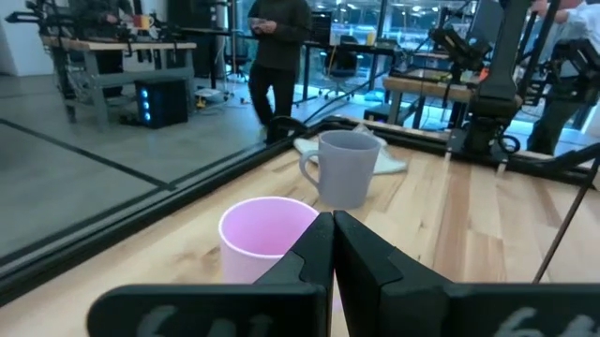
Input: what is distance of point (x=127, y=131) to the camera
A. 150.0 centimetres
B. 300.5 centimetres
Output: B
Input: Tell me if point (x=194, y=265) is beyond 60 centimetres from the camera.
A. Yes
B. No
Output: B
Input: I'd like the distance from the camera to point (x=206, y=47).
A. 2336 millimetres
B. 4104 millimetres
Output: B
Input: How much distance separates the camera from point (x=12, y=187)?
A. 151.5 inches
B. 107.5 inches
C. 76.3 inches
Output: C
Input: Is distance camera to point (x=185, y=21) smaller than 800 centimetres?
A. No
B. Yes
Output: B
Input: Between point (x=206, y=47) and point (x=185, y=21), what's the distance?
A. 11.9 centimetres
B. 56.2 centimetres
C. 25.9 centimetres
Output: B
